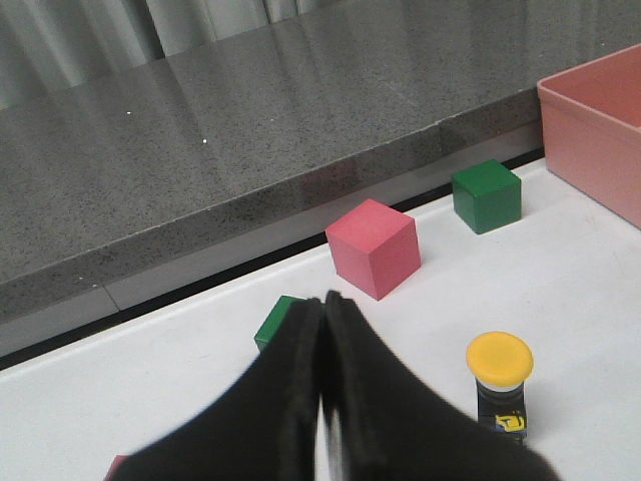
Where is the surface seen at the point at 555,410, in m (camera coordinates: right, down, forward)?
(0.161, 0.130, 0.343)

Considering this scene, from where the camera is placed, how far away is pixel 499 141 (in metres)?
0.541

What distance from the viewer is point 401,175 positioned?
522 millimetres

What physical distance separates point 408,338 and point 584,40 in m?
0.416

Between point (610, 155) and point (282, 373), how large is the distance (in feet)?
1.495

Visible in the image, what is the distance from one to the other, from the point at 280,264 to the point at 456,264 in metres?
0.182

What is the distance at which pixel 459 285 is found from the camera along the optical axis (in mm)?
451

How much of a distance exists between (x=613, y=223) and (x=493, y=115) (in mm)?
155

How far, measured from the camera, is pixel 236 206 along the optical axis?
480 mm

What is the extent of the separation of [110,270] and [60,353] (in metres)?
0.108

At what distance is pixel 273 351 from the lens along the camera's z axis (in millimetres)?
88

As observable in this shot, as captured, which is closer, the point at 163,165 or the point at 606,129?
the point at 606,129

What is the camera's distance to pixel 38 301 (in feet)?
1.538

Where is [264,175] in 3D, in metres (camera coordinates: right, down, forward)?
(-0.056, -0.045, 0.496)

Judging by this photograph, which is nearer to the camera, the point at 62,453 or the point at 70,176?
the point at 62,453

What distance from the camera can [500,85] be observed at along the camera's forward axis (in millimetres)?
533

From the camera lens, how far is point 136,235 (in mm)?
464

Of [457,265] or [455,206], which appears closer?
[457,265]

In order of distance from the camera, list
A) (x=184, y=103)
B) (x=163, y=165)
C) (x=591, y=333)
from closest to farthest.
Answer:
(x=591, y=333), (x=163, y=165), (x=184, y=103)

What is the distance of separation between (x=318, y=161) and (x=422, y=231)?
0.133m

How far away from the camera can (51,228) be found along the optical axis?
1.671ft

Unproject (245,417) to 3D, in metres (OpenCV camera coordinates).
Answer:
(-0.010, 0.026, 0.066)

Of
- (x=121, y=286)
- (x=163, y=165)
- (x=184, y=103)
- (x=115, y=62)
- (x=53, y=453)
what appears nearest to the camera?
(x=53, y=453)
